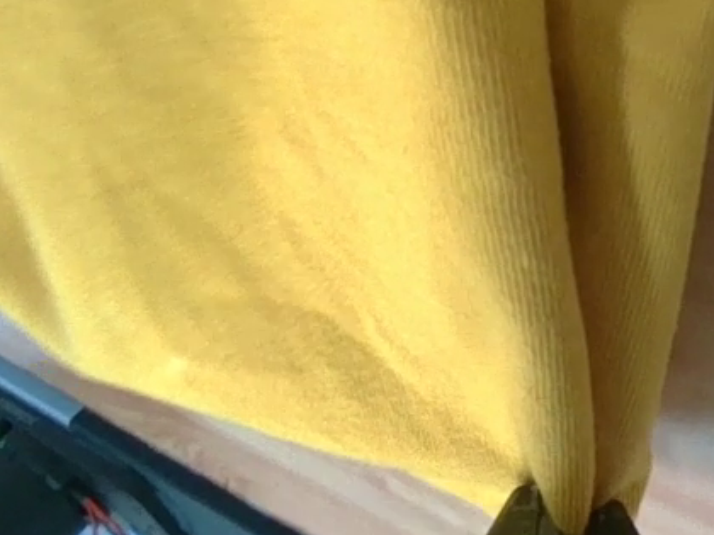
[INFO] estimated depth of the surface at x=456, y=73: 0.11m
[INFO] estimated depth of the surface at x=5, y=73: 0.17m
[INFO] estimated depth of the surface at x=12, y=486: 0.52m
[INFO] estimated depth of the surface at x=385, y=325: 0.15m
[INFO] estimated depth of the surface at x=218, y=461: 0.37m
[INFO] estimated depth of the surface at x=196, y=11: 0.14m
